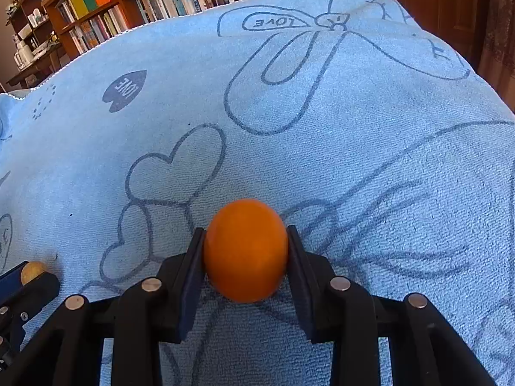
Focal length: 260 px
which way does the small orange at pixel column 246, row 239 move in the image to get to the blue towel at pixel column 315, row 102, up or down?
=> up
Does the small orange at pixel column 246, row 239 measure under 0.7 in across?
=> no
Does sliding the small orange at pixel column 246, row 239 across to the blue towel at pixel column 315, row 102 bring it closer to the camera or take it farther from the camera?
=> farther
